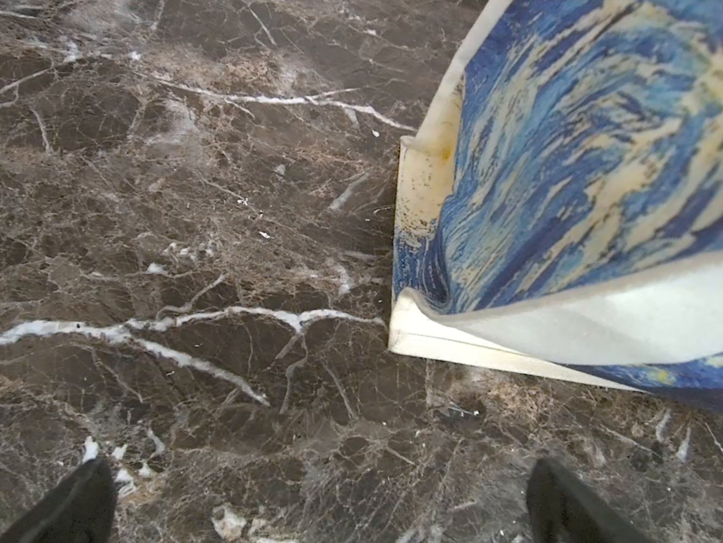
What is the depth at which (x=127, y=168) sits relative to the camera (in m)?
0.252

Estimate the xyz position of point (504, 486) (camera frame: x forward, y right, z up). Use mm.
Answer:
(250, 79, -114)

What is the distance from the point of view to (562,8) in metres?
0.162

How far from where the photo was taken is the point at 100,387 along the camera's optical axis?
0.678 ft

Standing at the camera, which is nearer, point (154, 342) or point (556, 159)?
point (556, 159)

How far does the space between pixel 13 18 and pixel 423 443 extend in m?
0.393

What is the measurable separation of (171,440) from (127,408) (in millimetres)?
28

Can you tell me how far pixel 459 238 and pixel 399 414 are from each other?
10.4 cm

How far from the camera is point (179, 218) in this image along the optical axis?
25.0 centimetres

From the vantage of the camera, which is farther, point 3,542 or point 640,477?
point 640,477

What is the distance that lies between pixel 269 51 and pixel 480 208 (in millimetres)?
224

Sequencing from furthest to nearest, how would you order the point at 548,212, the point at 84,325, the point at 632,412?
1. the point at 632,412
2. the point at 84,325
3. the point at 548,212

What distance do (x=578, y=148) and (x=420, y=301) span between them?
3.93 inches

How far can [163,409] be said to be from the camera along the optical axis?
212 millimetres

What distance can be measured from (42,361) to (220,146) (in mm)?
162

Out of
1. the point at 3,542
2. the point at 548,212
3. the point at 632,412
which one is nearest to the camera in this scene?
the point at 3,542

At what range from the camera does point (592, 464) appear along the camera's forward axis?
27.1 cm

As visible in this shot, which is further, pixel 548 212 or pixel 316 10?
pixel 316 10

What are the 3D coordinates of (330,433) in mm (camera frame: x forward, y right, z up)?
(233, -19, -84)

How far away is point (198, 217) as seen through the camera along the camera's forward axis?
0.254 m

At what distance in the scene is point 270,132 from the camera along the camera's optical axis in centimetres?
29.2

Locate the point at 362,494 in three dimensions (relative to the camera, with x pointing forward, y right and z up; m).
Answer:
(0.227, -0.001, -0.110)

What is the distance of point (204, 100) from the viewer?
286mm
